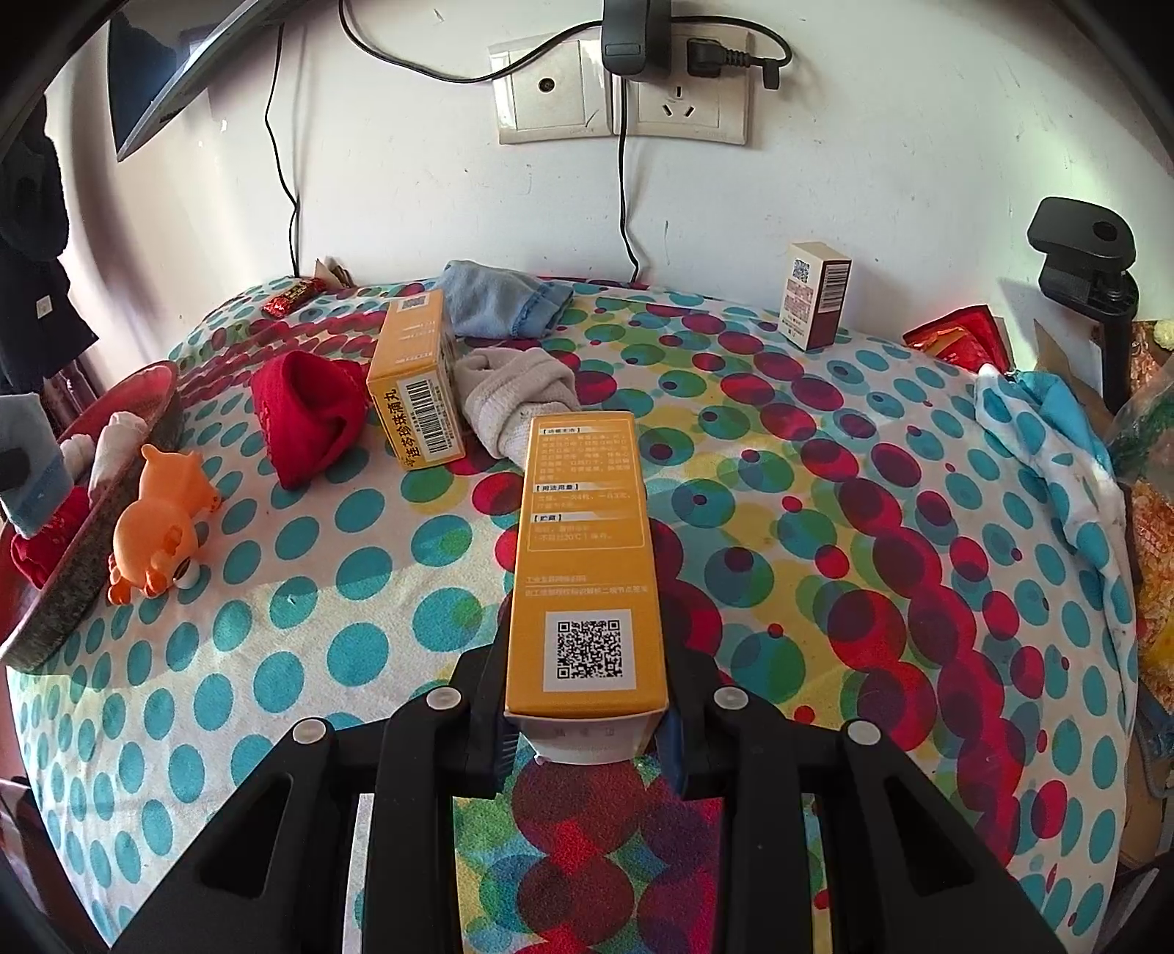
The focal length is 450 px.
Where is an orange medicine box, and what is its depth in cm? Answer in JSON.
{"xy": [585, 674], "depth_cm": 7.8}
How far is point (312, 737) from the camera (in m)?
0.06
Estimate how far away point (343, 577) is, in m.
0.16
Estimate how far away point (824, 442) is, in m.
0.19
